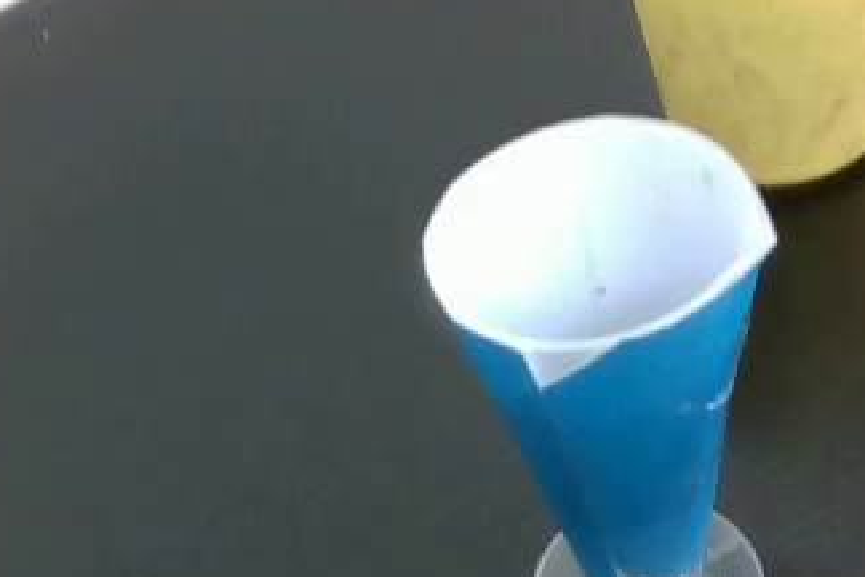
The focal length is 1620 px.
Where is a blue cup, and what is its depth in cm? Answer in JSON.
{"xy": [594, 255], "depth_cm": 31.5}
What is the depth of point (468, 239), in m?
0.298
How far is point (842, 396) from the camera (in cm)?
40.9
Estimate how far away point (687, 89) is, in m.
0.432
